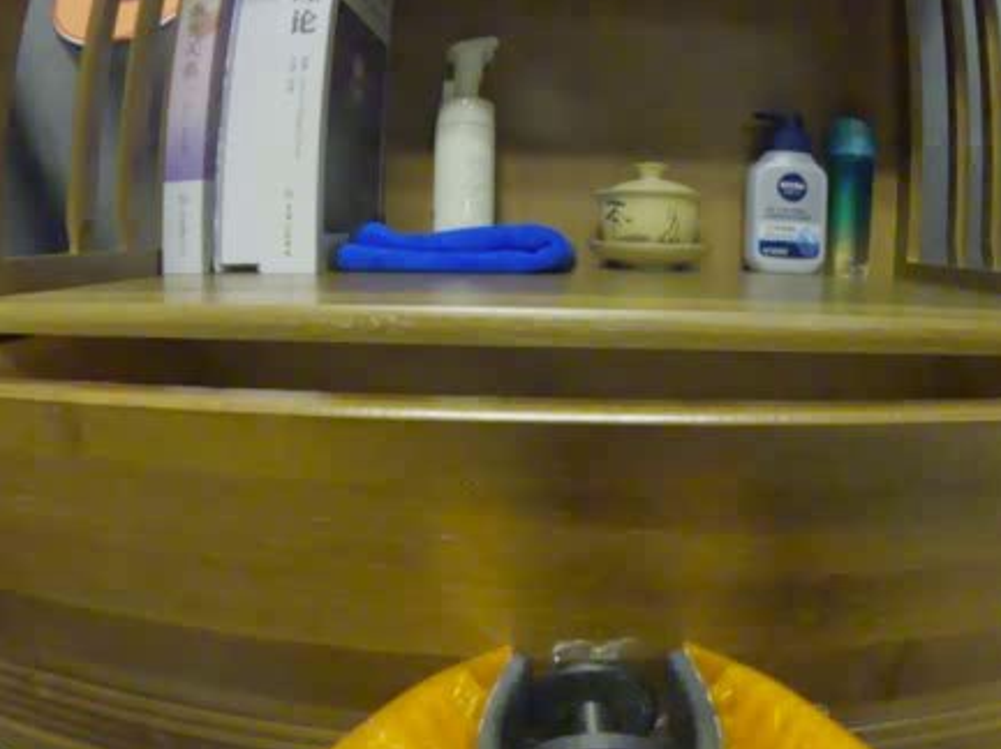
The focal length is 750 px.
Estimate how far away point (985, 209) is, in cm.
43.9
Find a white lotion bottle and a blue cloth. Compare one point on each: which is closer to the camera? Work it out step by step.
White lotion bottle: at (461, 114), depth ≈ 50.3 cm
Blue cloth: at (512, 248), depth ≈ 43.1 cm
Depths: 43.1 < 50.3
Closer: blue cloth
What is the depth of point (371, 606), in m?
0.137
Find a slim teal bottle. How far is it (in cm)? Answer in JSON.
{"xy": [851, 144], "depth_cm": 54.2}
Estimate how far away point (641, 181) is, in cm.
51.2
